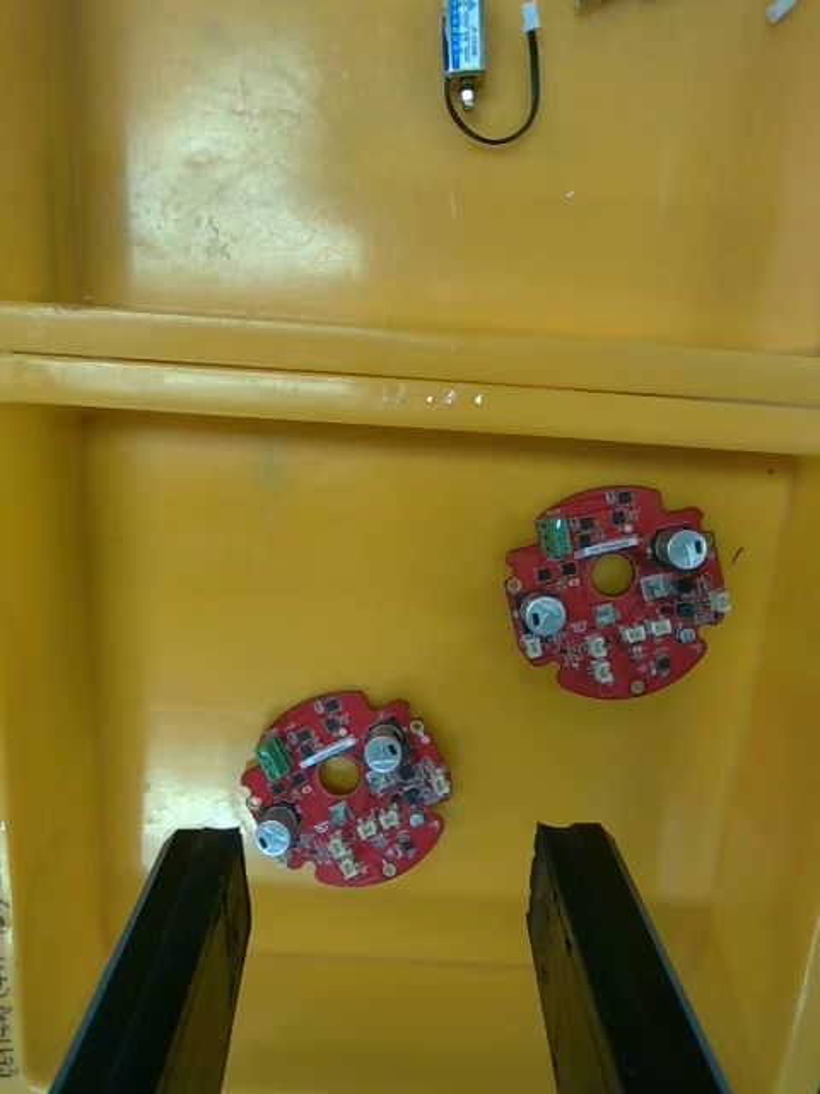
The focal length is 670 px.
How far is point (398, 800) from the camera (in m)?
0.30
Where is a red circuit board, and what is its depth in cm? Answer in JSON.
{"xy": [656, 633], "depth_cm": 28.5}
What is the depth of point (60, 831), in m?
0.28
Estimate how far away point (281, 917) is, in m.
0.33
